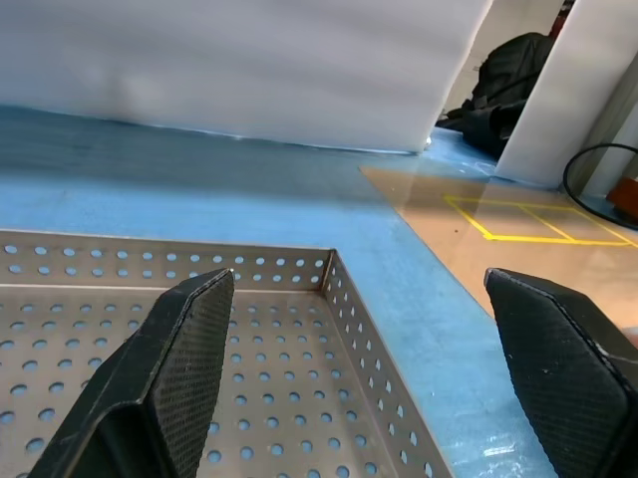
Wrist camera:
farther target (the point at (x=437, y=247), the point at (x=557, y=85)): point at (x=557, y=85)
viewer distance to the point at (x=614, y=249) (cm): 55.5
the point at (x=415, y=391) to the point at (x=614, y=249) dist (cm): 49.4
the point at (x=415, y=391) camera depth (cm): 23.9
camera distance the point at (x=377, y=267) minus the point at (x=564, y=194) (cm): -39.4
